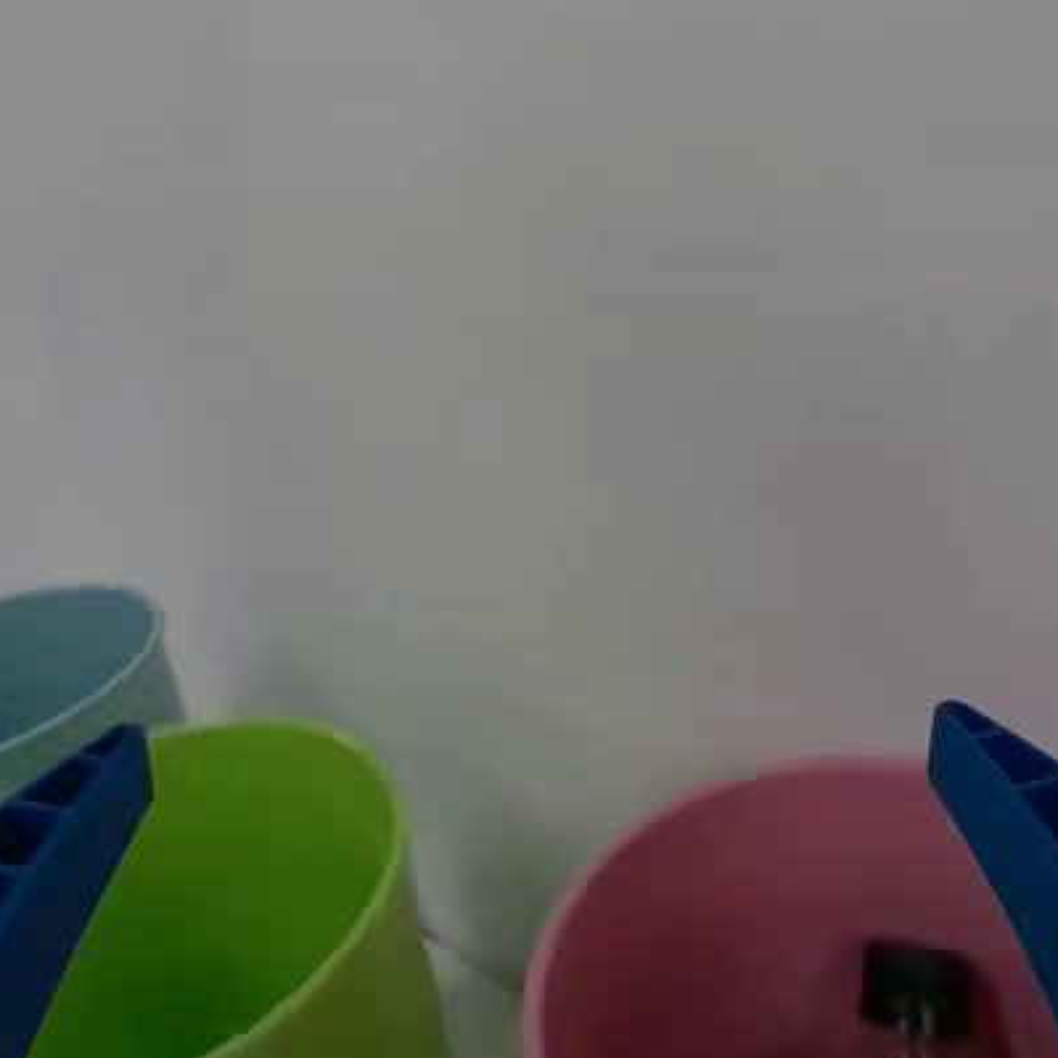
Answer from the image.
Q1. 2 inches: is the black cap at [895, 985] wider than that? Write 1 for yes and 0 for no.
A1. 0

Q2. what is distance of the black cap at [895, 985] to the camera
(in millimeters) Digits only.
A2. 291

